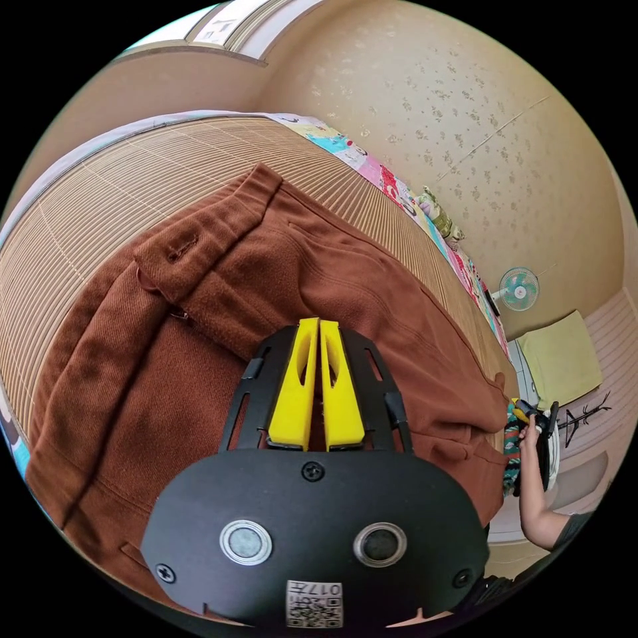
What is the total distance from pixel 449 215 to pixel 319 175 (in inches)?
58.06

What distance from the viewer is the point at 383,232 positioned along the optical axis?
0.398m

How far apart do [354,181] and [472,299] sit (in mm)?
827

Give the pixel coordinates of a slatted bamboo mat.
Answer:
(133, 166)

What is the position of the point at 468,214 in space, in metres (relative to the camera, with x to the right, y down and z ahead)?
(1.241, -0.935, 1.109)

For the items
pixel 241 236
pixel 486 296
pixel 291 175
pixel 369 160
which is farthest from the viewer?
pixel 486 296

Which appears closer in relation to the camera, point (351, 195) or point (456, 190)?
point (351, 195)

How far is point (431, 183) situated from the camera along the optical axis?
3.462ft

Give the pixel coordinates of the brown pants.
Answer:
[199,292]

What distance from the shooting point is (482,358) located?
548mm

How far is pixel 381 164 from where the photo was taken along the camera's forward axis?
3.487ft

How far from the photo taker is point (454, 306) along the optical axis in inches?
19.94

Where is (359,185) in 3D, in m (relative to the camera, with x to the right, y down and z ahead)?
(0.121, -0.447, 0.486)

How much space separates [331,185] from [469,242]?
166.2 centimetres

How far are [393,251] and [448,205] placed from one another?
1.419m

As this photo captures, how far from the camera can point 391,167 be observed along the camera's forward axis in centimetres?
107.3

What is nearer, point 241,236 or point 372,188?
point 241,236

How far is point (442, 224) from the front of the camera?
3.457 feet

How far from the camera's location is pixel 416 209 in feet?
2.974
